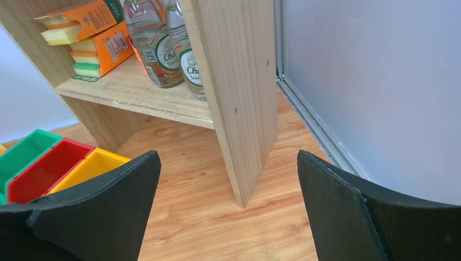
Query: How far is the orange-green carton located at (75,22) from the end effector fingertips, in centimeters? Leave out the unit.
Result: 40.2
